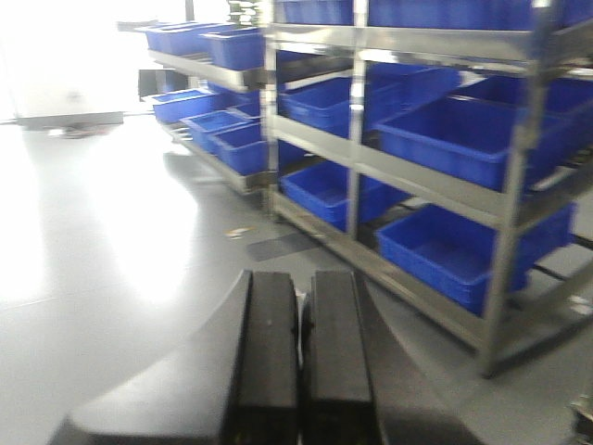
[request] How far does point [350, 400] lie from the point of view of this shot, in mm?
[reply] approx. 71 millimeters
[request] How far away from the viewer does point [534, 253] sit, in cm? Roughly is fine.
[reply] approx. 157 centimeters
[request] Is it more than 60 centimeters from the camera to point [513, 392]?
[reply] yes
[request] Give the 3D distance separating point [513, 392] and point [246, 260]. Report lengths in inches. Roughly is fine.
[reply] approx. 45 inches
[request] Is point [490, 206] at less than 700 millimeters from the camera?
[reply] no
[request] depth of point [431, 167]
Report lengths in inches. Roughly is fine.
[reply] approx. 57 inches
